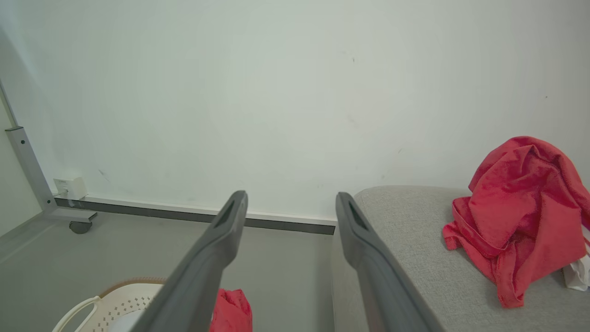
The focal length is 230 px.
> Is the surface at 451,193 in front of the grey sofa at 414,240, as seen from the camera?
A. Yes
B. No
B
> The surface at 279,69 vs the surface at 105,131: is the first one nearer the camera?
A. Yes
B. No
A
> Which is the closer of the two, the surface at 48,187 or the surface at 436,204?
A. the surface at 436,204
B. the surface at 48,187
A
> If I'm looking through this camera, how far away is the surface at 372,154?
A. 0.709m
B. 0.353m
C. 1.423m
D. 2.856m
A
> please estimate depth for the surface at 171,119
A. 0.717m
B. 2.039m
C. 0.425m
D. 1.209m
A
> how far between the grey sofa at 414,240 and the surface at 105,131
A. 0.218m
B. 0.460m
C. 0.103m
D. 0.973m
D
